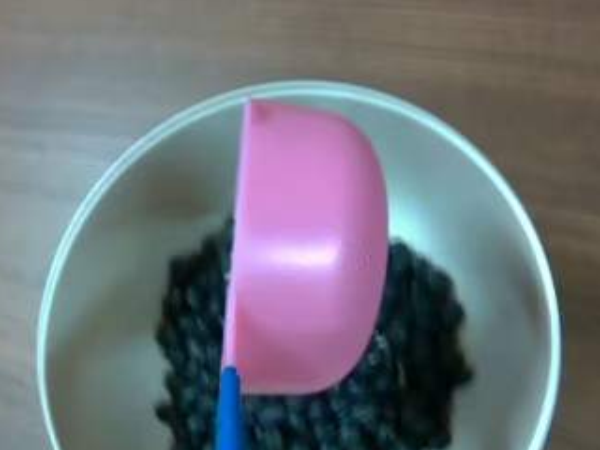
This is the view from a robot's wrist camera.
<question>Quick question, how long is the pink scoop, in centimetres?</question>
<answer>6.4 cm.</answer>
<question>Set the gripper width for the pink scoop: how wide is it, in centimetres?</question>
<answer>3.3 cm.</answer>
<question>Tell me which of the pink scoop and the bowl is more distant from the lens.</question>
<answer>The bowl.</answer>
